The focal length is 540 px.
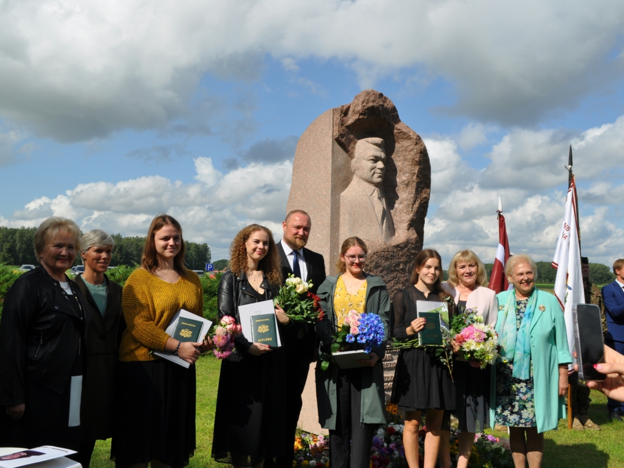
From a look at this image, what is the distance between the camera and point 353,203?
5.79 meters

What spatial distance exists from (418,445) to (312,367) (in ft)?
4.55

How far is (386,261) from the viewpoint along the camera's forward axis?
5.89 m

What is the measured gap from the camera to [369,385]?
153 inches

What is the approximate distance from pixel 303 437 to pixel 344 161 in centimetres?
288

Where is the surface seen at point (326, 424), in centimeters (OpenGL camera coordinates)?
(11, -138, -388)

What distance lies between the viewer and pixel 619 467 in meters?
5.37

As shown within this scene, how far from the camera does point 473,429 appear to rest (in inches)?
167

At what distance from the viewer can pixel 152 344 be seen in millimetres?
3285

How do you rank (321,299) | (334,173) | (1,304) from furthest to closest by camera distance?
(1,304), (334,173), (321,299)

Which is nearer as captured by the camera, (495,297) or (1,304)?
(495,297)

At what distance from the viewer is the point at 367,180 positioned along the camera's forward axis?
19.4 ft

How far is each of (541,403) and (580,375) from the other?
9.19 ft

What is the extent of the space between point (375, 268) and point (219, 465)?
8.15 feet

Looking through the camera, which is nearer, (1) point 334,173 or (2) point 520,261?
(2) point 520,261

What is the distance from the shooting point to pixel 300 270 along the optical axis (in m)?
4.40

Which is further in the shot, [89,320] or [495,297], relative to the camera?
[495,297]

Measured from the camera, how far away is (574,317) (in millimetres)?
1657

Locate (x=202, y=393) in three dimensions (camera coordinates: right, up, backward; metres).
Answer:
(-1.61, -2.35, -7.92)

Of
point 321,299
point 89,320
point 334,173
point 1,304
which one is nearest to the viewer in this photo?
point 89,320

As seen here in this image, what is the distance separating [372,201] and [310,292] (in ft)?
7.19

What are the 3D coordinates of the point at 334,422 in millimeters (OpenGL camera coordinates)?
(164, -1349, -3847)

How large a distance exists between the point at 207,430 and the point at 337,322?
2.93 m
